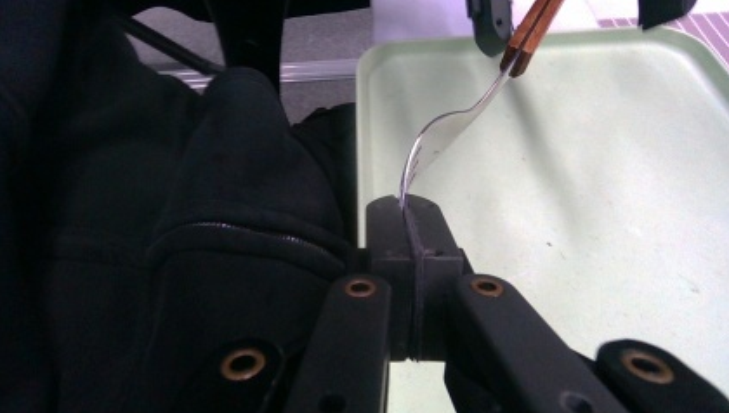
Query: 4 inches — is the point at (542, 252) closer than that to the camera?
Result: no
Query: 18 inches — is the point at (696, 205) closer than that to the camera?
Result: yes
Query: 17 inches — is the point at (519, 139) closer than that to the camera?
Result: yes
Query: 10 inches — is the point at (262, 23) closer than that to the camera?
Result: no
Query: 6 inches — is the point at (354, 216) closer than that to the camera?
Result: no
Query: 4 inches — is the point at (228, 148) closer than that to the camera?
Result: no
